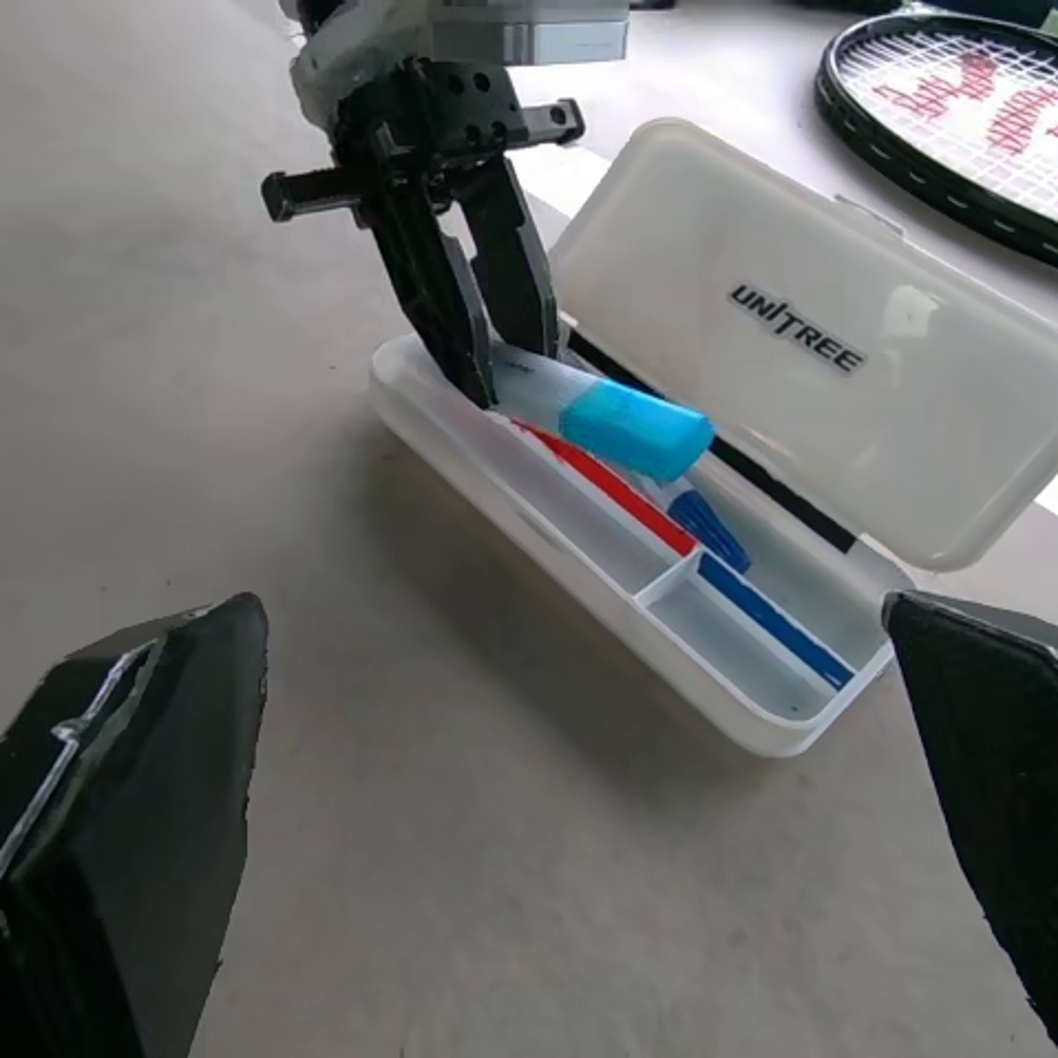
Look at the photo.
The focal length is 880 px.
Q: Does a 4cm opening suffice to grasp the blue-capped marker across its width? (Y/N)
A: Y
Q: Length of the blue-capped marker (longest side)?
A: 6.8cm
